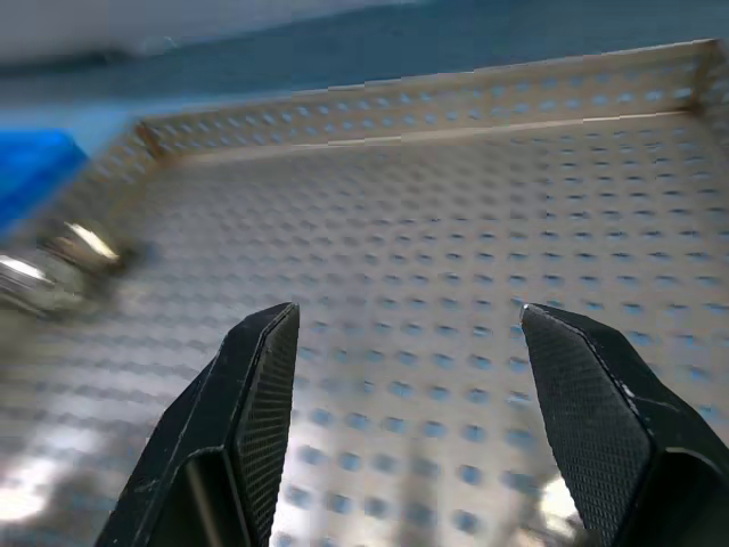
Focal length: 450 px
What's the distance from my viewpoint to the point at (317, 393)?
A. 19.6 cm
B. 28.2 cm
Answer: A. 19.6 cm
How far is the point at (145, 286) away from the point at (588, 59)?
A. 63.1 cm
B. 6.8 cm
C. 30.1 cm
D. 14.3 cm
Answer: C. 30.1 cm
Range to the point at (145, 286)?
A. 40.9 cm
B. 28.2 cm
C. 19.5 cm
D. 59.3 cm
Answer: B. 28.2 cm
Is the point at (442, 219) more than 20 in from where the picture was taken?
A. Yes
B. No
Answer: B. No
